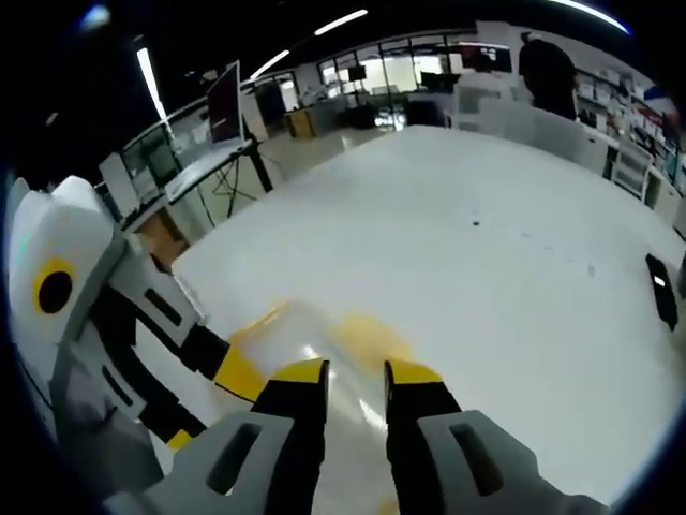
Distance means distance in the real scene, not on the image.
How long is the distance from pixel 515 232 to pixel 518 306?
0.137m

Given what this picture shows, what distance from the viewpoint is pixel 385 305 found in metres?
0.246

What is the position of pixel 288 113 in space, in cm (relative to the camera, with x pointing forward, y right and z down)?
(407.9, -140.2, -324.4)

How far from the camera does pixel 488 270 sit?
0.245 metres

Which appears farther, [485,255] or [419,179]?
[419,179]

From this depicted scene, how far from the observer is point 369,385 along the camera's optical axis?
7.29 inches

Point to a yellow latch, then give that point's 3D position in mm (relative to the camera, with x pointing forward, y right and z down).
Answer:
(367, 335), at (224, 15, 76)

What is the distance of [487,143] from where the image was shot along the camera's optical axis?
586 mm

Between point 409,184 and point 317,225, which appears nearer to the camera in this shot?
point 317,225

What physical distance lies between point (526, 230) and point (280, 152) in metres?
4.361

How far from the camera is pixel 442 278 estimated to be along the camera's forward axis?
0.255 m

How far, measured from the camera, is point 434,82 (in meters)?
3.241

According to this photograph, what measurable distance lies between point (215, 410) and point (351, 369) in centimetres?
16.6

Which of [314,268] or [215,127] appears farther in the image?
[215,127]

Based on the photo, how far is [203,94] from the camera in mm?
2993

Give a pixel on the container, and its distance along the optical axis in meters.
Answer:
(311, 343), 0.229 meters

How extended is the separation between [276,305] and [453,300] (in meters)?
0.215

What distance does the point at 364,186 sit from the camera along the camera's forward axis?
46.5 centimetres

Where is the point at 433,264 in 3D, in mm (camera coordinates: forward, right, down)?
(273, 101, 4)
